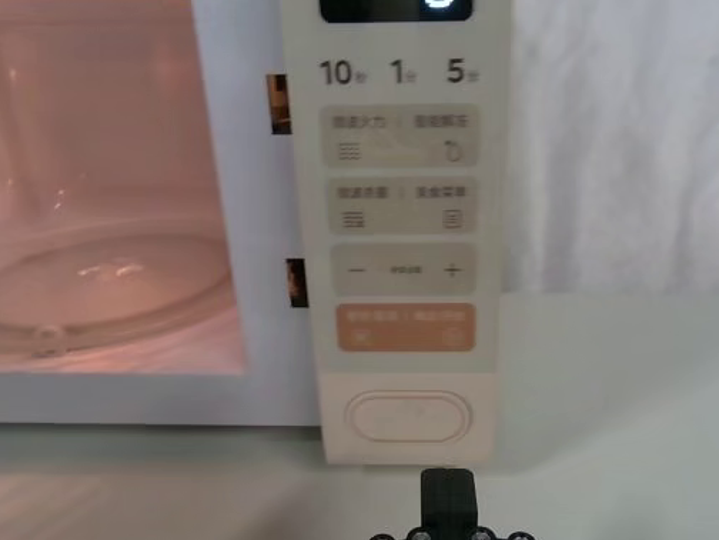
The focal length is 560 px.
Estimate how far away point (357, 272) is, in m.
0.231
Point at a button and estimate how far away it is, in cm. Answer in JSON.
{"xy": [380, 415], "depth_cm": 25.9}
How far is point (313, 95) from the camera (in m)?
0.204
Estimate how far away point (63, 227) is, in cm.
47.9
